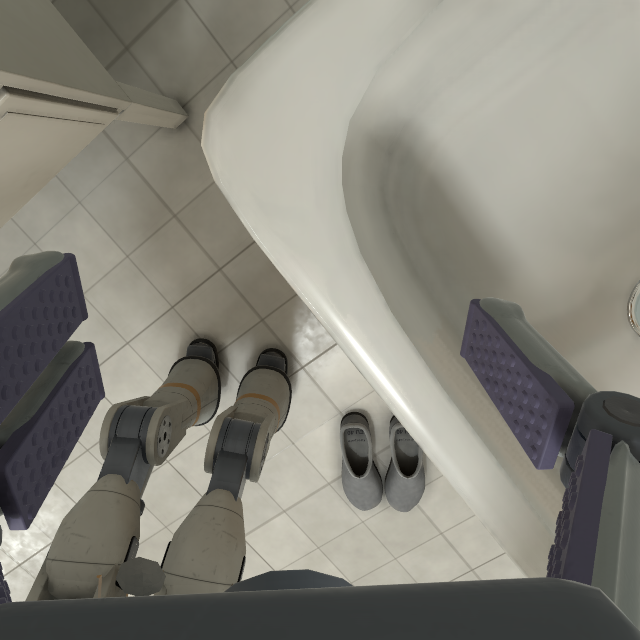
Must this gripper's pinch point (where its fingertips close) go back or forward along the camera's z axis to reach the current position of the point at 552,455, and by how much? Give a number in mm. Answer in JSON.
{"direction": "back", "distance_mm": 30}

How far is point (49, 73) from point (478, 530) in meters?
1.334

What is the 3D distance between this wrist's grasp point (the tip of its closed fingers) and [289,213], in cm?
11.7

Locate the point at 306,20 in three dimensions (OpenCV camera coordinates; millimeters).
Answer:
(-6, -127, 208)

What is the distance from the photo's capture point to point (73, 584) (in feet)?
2.024

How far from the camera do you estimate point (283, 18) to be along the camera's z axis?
0.947 m

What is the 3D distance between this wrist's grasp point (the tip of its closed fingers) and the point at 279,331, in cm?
102.4

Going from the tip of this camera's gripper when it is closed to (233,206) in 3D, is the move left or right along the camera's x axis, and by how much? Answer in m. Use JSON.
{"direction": "left", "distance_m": 0.032}

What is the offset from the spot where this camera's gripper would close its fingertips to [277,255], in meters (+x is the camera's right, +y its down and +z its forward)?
(-0.011, -0.037, 0.109)

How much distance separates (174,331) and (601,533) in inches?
45.75

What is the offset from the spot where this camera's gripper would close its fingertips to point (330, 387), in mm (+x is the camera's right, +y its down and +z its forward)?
(35, 158, 1059)

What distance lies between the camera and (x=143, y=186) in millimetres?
1063

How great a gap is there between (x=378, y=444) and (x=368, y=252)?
104.0cm

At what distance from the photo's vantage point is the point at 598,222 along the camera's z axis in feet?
1.186

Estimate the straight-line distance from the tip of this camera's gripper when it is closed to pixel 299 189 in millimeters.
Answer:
119

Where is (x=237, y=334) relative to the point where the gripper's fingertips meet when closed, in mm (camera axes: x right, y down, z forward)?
(-185, 29, 1028)

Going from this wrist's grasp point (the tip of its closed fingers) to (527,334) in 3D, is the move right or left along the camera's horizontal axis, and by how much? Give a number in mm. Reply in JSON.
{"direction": "right", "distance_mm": 60}

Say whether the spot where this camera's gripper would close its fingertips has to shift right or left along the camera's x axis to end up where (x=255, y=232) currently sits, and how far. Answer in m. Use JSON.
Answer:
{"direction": "left", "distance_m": 0.022}

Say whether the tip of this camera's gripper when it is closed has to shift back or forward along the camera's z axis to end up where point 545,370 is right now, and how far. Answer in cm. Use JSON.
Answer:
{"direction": "back", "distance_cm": 2.6}

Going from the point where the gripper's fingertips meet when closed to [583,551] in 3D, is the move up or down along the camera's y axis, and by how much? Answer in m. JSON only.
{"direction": "down", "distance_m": 0.026}
